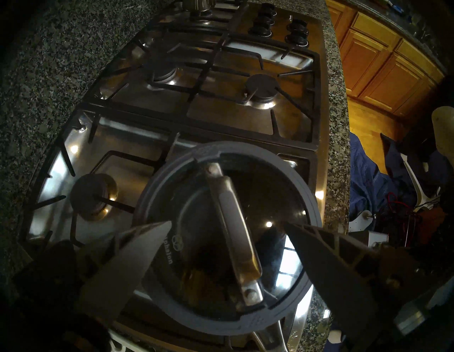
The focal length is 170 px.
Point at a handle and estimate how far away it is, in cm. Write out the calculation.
Location: (241, 249)
Edges: (224, 236), (248, 229)
Span in pixels = √((248 − 224)² + (236 − 229)²) = 25 px
Actual span ≈ 1.2 cm
Distance = focal length × actual span ÷ span in pixels = 170 × 1.2 ÷ 25 = 8.2 cm
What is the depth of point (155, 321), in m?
0.194
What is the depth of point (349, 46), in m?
1.024
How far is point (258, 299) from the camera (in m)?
0.107
